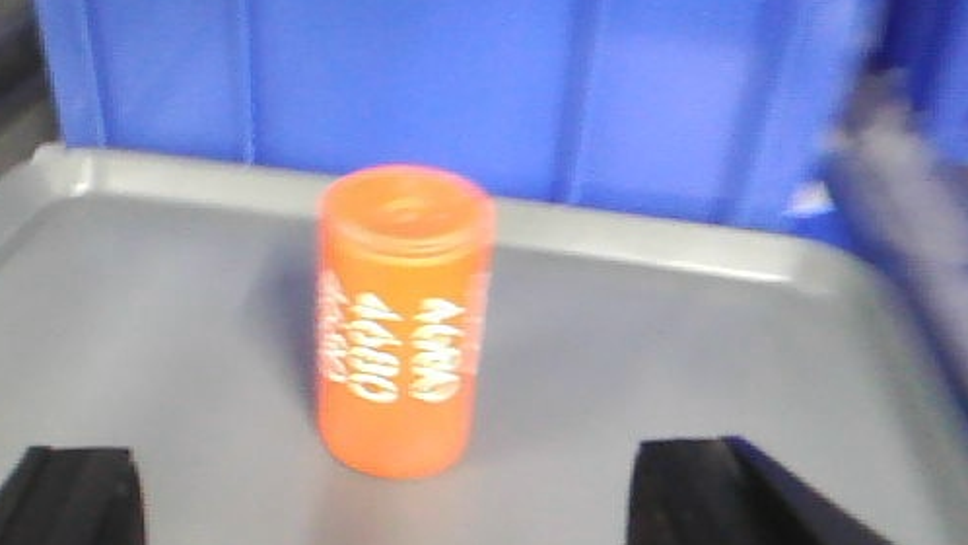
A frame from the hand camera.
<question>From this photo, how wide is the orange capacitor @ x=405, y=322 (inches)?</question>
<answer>2 in</answer>
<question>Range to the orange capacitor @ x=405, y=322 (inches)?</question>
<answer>10 in</answer>
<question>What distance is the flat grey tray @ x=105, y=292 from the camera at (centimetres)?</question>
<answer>35 cm</answer>
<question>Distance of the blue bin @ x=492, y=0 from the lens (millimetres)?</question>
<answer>365 mm</answer>
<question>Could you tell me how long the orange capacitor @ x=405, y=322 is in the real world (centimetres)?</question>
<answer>9 cm</answer>
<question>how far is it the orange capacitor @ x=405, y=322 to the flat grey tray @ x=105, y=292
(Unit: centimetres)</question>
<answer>15 cm</answer>
